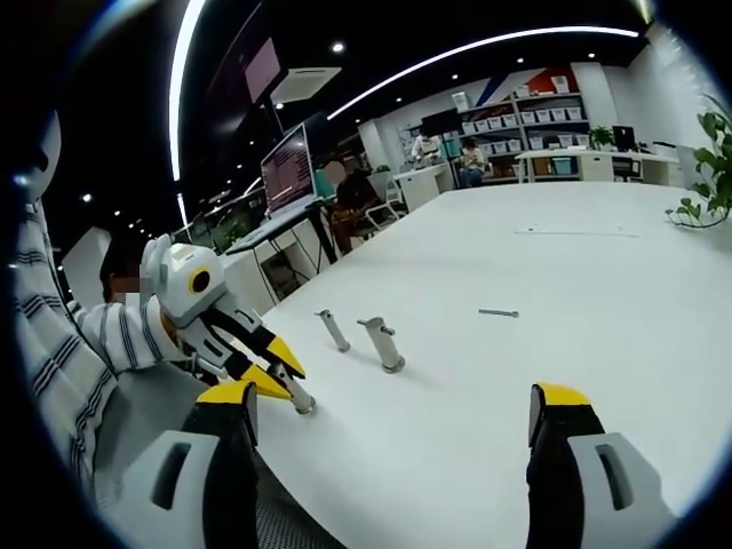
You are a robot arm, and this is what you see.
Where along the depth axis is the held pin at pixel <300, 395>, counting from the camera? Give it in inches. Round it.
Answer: about 9 in
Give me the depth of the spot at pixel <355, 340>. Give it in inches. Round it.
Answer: about 13 in
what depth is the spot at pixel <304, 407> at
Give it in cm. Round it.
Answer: about 23 cm
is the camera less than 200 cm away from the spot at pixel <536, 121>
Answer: no
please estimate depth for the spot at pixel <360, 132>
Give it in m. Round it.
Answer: about 5.52 m
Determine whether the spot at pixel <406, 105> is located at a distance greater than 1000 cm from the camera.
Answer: no
